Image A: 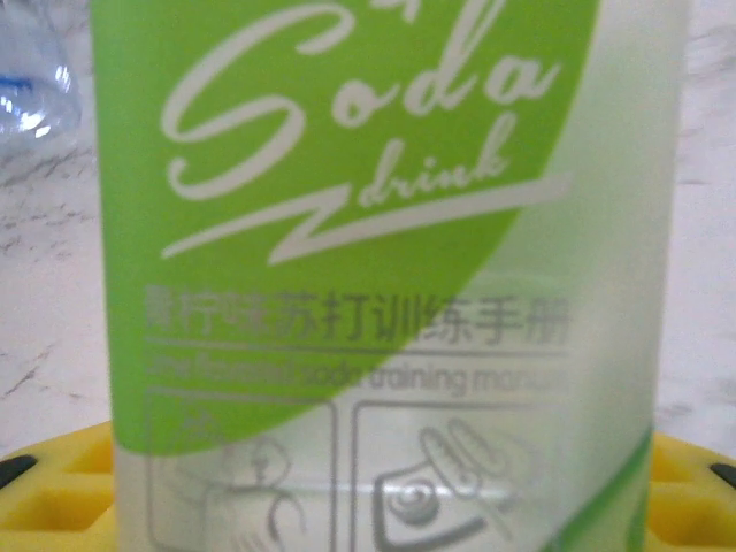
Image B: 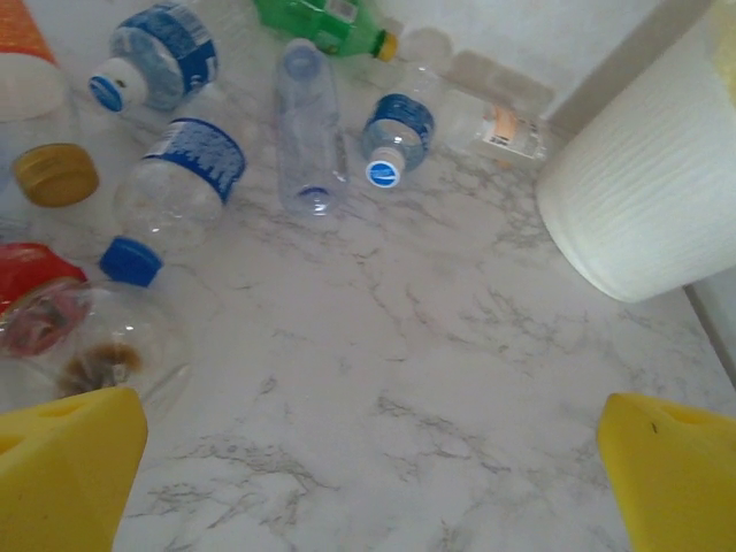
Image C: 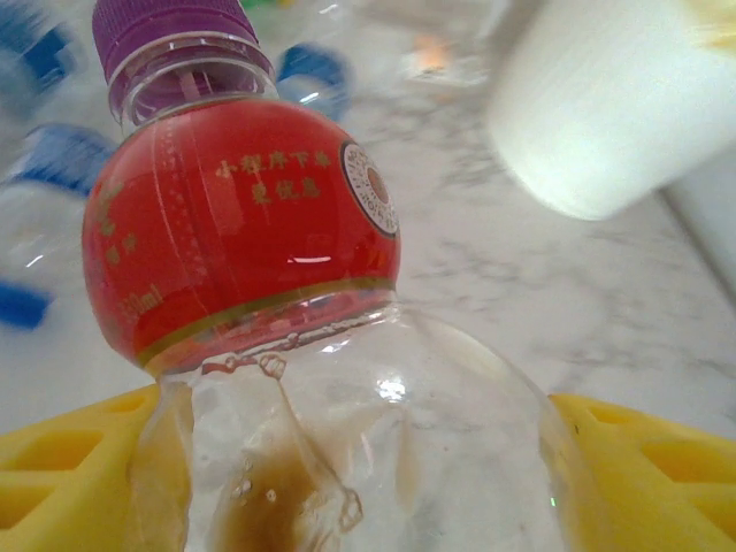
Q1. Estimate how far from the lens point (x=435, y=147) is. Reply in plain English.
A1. Looks like 0.478 metres.

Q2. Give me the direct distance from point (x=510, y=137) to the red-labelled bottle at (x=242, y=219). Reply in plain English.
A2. The distance is about 0.478 metres.

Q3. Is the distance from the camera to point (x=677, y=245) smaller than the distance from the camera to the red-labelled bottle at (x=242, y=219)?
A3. no

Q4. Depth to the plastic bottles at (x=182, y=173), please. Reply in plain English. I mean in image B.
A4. 0.276 metres, roughly.

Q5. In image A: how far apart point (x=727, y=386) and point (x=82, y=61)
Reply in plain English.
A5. Roughly 0.281 metres.

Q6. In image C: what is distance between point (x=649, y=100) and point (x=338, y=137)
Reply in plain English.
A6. It's about 0.401 metres.

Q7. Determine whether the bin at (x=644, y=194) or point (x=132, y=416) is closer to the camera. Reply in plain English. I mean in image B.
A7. Point (x=132, y=416), I think.

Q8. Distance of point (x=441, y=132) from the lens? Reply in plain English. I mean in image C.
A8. Close to 0.497 metres.

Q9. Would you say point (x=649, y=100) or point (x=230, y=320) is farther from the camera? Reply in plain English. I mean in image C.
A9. Point (x=649, y=100) lies farther out.

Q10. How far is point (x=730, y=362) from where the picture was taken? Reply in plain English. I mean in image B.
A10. About 0.648 metres.

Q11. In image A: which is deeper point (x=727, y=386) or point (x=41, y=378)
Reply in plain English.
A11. It would be point (x=727, y=386).

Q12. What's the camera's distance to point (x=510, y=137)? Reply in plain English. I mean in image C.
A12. Close to 0.492 metres.

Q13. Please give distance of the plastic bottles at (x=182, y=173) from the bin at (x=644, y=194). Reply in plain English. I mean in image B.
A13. It comes to 0.432 metres.

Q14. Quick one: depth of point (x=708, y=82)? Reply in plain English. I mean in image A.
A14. Roughly 0.195 metres from the viewpoint.

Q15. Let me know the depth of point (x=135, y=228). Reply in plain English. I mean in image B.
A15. Its depth is about 0.269 metres.

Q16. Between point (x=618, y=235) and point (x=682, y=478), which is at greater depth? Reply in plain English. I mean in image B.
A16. Point (x=618, y=235) is the farther one.

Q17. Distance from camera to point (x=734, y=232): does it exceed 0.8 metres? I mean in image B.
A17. no

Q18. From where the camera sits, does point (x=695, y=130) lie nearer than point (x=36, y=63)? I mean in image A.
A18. no

